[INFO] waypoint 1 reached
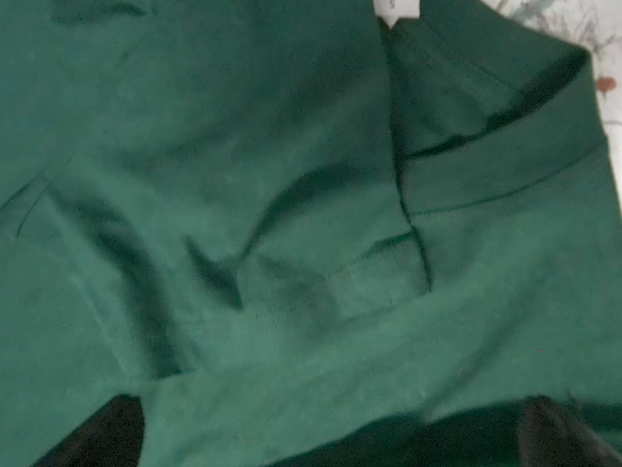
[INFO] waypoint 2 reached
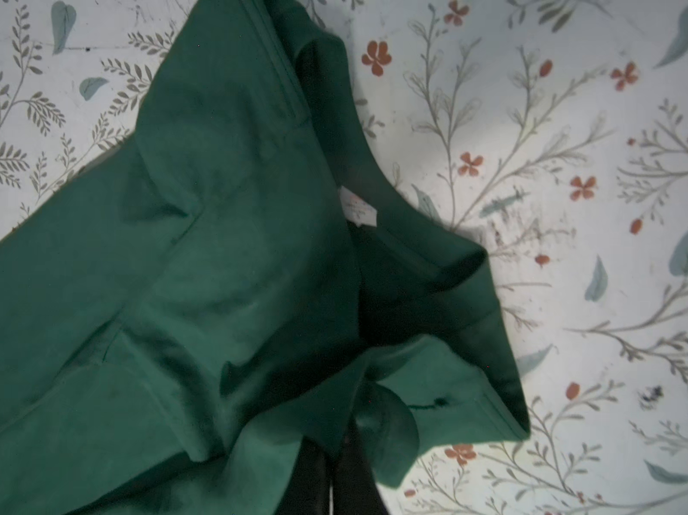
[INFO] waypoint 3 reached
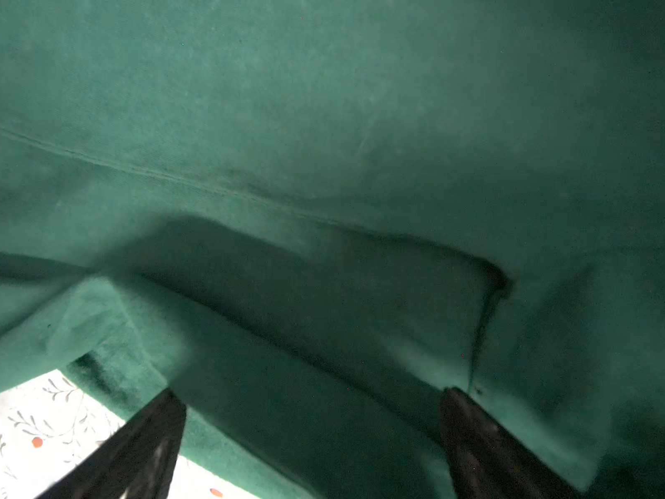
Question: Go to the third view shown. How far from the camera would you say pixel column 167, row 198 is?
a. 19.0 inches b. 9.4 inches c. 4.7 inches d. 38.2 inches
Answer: c

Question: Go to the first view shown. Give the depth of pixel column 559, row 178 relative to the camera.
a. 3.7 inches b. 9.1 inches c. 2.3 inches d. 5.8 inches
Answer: d

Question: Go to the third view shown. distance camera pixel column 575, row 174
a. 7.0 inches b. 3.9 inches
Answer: b

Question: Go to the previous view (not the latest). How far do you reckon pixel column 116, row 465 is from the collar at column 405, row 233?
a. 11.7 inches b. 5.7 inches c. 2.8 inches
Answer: a

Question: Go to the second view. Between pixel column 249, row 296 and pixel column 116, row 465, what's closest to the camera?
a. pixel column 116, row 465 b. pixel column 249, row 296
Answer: b

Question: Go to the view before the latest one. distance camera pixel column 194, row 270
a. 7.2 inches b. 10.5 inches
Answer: a

